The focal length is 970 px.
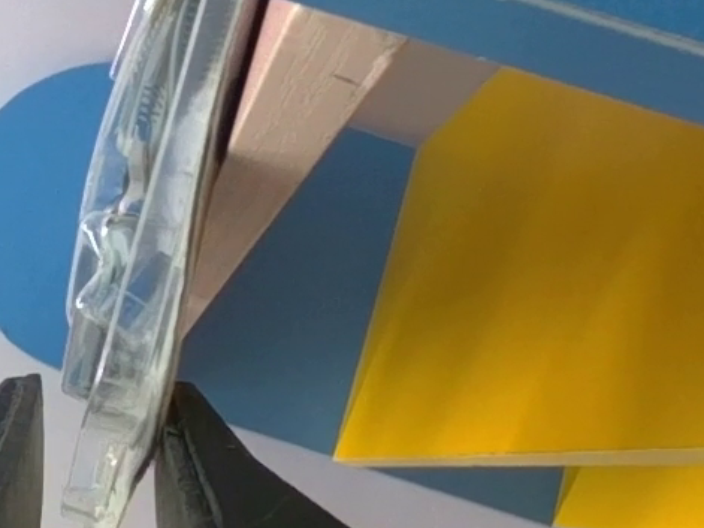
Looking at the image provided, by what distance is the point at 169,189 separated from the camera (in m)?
0.137

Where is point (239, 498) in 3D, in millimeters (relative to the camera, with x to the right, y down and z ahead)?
(-11, 23, 94)

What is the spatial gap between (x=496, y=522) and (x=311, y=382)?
20.7 cm

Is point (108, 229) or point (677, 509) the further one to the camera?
point (677, 509)

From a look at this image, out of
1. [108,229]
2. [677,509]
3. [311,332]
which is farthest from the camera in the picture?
[311,332]

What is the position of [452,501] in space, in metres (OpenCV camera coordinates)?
(0.064, 0.165, 0.705)

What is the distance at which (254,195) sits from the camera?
0.455 ft

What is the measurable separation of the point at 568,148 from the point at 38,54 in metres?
0.352

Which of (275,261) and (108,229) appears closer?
(108,229)

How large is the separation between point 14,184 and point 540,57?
0.512 metres

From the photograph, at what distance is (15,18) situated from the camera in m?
0.585

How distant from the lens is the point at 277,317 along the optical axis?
0.583 metres

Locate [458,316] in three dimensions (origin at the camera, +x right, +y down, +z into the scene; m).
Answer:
(0.043, 0.023, 0.447)

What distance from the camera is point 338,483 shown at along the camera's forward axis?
0.694 metres

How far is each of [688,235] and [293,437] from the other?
12.89 inches

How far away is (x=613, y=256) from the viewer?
32.9cm

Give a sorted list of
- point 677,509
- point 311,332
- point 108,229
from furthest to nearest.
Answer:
point 311,332 > point 677,509 > point 108,229

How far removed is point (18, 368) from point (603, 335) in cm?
44.4

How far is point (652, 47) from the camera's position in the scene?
89 mm

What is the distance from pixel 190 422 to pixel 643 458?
19.2 cm

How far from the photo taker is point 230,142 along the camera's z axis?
0.425 ft

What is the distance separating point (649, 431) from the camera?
0.904 feet
